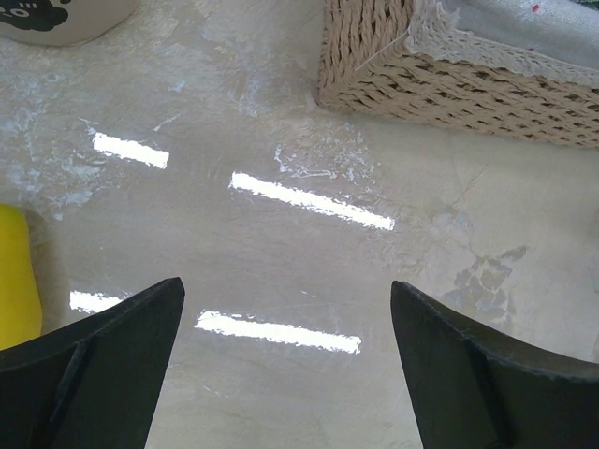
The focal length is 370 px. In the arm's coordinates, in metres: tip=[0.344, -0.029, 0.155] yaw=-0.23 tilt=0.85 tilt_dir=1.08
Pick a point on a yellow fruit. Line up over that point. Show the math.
Yellow fruit: at (20, 296)
Going straight down, the gripper lands at: (240, 253)
Offset right in the picture ≈ -0.133 m
Offset up in the picture ≈ -0.019 m
Picture right, in the arm's axes = (cos(yaw), sin(yaw)) = (cos(-0.23), sin(-0.23)) = (0.974, -0.228)
Picture up, in the arm's axes = (-sin(yaw), cos(yaw)) = (0.228, 0.974)
Move = offset right · picture right + offset up · picture up = -0.133 · (0.974, -0.228) + (-0.019) · (0.228, 0.974) = (-0.134, 0.012) m
Goal = tip + move = (0.344, -0.029) + (-0.134, 0.012) = (0.210, -0.017) m
Length of the move = √((-0.134)² + 0.012²) = 0.135 m
Already lined up (within 0.02 m)? 0.135 ≥ 0.02, so no
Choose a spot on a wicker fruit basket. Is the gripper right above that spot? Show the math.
Wicker fruit basket: at (371, 75)
Going straight down, the gripper lands at: (240, 253)
Offset right in the picture ≈ 0.067 m
Offset up in the picture ≈ 0.115 m
Picture right, in the arm's axes = (cos(yaw), sin(yaw)) = (cos(-0.23), sin(-0.23)) = (0.974, -0.228)
Picture up, in the arm's axes = (-sin(yaw), cos(yaw)) = (0.228, 0.974)
Move = offset right · picture right + offset up · picture up = 0.067 · (0.974, -0.228) + 0.115 · (0.228, 0.974) = (0.091, 0.097) m
Goal = tip + move = (0.344, -0.029) + (0.091, 0.097) = (0.435, 0.068) m
Length of the move = √(0.091² + 0.097²) = 0.133 m
Lined up (within 0.02 m)? 0.133 ≥ 0.02, so no
